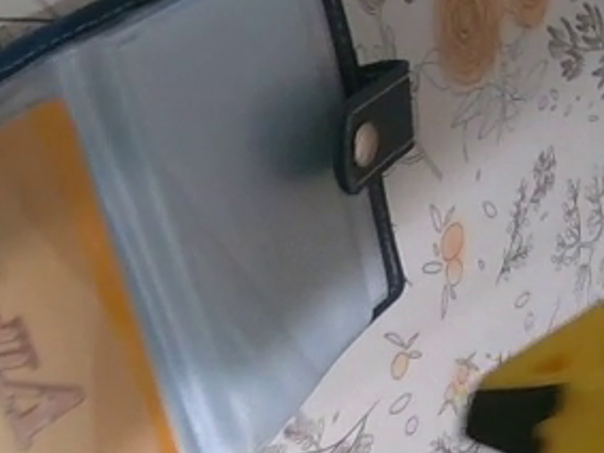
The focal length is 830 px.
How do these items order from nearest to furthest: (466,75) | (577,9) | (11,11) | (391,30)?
1. (11,11)
2. (391,30)
3. (466,75)
4. (577,9)

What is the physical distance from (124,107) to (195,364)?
2.14 inches

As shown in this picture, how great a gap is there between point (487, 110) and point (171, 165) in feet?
0.466

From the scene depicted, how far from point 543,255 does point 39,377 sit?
8.86 inches

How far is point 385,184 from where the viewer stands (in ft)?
0.761

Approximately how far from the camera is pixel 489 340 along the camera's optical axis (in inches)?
11.49

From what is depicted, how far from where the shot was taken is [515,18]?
27.9 centimetres

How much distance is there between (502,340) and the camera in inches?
11.84

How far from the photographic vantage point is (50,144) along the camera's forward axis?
0.134m

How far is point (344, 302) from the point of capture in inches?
8.27

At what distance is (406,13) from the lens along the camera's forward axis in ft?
0.758

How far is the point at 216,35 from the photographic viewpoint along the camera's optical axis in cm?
16.7

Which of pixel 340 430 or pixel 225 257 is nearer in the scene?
pixel 225 257

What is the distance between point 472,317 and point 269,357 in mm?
111

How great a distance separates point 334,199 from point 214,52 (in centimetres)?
5.1

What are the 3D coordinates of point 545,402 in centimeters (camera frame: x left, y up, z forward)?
(-4.0, -3.0, 14.4)

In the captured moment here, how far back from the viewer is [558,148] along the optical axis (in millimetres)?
316

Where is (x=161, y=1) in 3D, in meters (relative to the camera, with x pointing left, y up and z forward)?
(0.027, 0.042, 0.156)

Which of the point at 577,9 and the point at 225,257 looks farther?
the point at 577,9

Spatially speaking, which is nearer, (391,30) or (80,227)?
(80,227)

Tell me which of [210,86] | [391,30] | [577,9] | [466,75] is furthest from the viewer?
[577,9]

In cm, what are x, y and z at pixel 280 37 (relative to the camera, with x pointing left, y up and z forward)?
(0.5, 4.0, 18.3)

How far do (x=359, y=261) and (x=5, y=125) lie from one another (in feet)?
0.355
